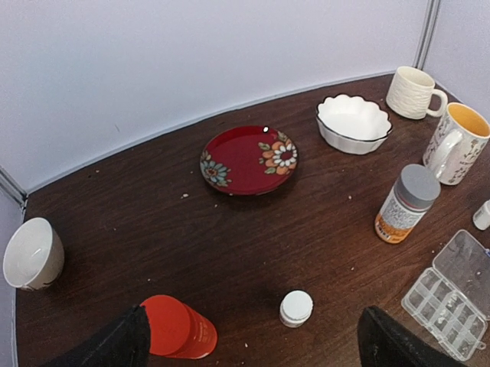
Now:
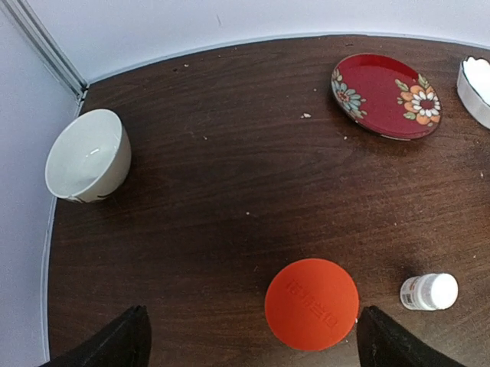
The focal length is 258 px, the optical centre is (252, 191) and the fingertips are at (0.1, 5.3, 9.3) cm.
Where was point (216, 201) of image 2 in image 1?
[126, 275]
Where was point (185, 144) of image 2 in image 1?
[101, 236]
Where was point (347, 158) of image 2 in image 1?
[218, 221]
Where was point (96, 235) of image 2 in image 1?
[49, 315]
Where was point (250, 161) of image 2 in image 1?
[147, 241]
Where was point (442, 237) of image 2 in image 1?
[312, 262]
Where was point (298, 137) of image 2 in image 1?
[179, 214]
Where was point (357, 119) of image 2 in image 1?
[220, 189]
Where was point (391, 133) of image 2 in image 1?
[252, 191]
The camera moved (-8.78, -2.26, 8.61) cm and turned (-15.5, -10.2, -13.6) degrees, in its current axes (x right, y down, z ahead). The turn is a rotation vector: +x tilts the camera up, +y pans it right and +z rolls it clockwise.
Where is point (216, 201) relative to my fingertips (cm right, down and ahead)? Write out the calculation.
Match in image 1: (126, 275)
Lens distortion: too large to triangulate
Depth by eye ~ 27.2 cm
Right of the camera = (x - centre x) * depth / focal length = (216 - 252) * 27.2 / 258 = -3.8 cm
Down from the camera = (y - centre y) * depth / focal length = (201 - 191) * 27.2 / 258 = 1.1 cm
From the fingertips = (right, down, depth) - fingertips = (-3.8, 1.1, 27.2) - (0.1, 5.3, 9.3) = (-3.9, -4.2, 17.9) cm
Between the fingers? no
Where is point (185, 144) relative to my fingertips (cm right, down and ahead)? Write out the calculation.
Match in image 1: (101, 236)
Lens distortion: too large to triangulate
Depth by eye ~ 30.6 cm
Right of the camera ~ -8.2 cm
Down from the camera ~ -5.7 cm
From the fingertips = (right, down, depth) - fingertips = (-8.2, -5.7, 30.6) - (0.1, 5.3, 9.3) = (-8.3, -11.0, 21.3) cm
Between the fingers? no
